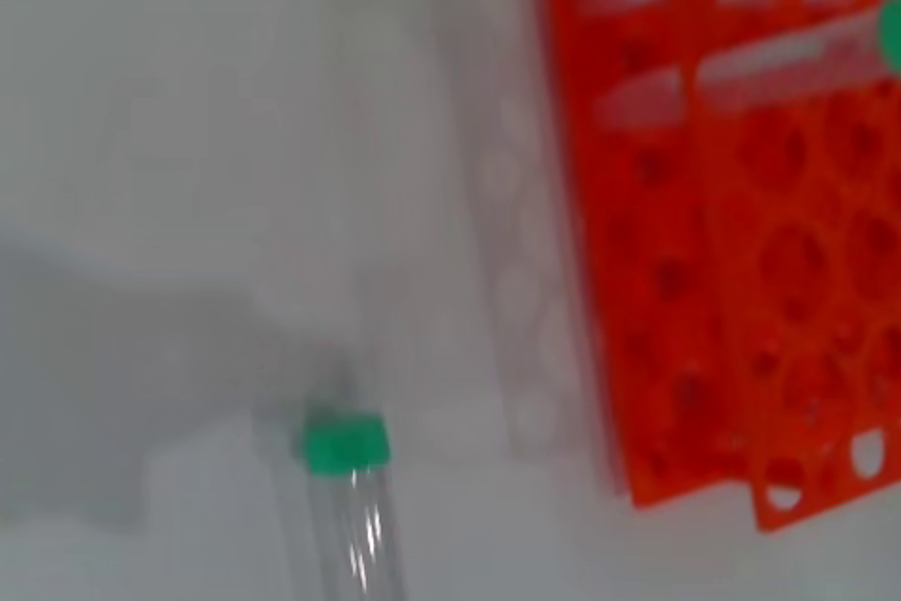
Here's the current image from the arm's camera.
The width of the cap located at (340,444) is 2.1 centimeters.
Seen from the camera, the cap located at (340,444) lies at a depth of 27.7 centimeters.
